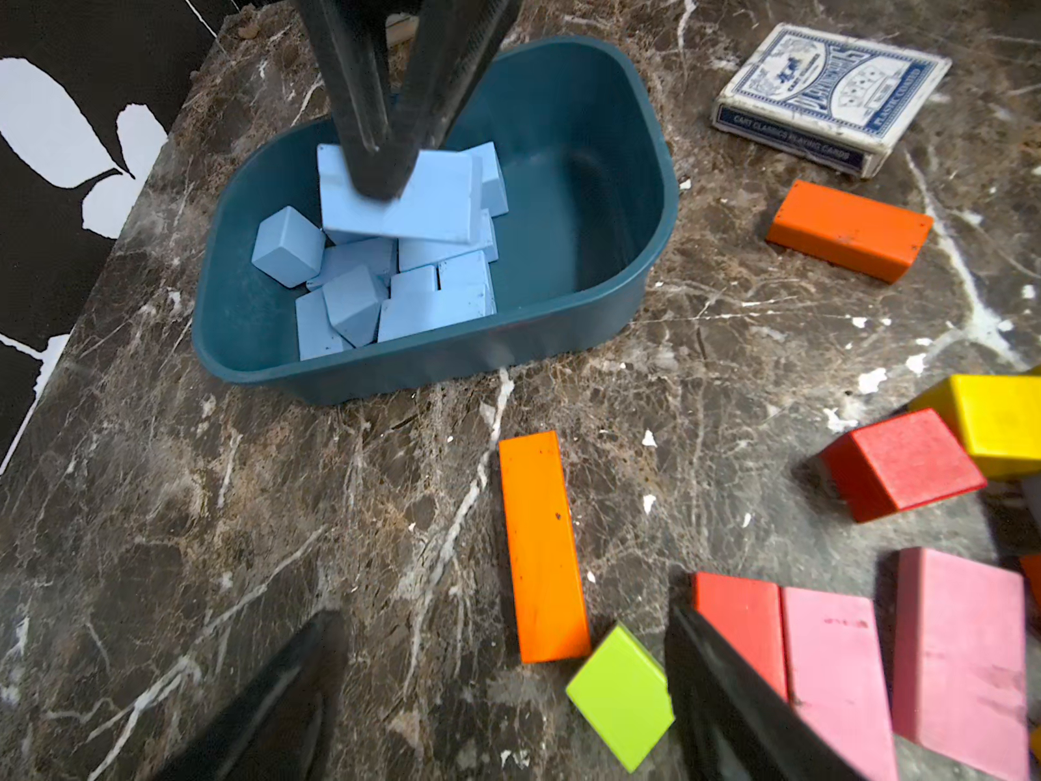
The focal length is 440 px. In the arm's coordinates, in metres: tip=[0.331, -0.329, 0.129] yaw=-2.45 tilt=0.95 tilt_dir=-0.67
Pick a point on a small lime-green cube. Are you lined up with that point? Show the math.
Small lime-green cube: at (619, 697)
Going straight down, the gripper lands at: (563, 615)
Gap right in the image ~ 0.020 m
Gap up in the image ~ -0.024 m
Image right, in the arm's axes = (cos(yaw), sin(yaw)) = (cos(-2.45), sin(-2.45)) = (-0.770, -0.638)
Image up, in the arm's axes = (-sin(yaw), cos(yaw)) = (0.638, -0.770)
Move = gap right * image right + gap up * image up = 0.020 * (-0.770, -0.638) + (-0.024) * (0.638, -0.770) = (-0.031, 0.006) m
New position = tip + move = (0.331, -0.329) + (-0.031, 0.006) = (0.300, -0.323) m
Length of the move = sqrt((-0.031)**2 + 0.006**2) = 0.032 m
Lined up (within 0.02 m)? 0.032 >= 0.02, so no
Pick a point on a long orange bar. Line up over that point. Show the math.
Long orange bar: at (544, 549)
Going straight down, the gripper lands at: (563, 615)
Gap right in the image ~ -0.006 m
Gap up in the image ~ 0.024 m
Image right, in the arm's axes = (cos(yaw), sin(yaw)) = (cos(-2.45), sin(-2.45)) = (-0.770, -0.638)
Image up, in the arm's axes = (-sin(yaw), cos(yaw)) = (0.638, -0.770)
Move = gap right * image right + gap up * image up = -0.006 * (-0.770, -0.638) + 0.024 * (0.638, -0.770) = (0.020, -0.015) m
New position = tip + move = (0.331, -0.329) + (0.020, -0.015) = (0.351, -0.344) m
Length of the move = sqrt(0.020**2 + (-0.015)**2) = 0.025 m
Already lined up (within 0.02 m)? 0.025 >= 0.02, so no
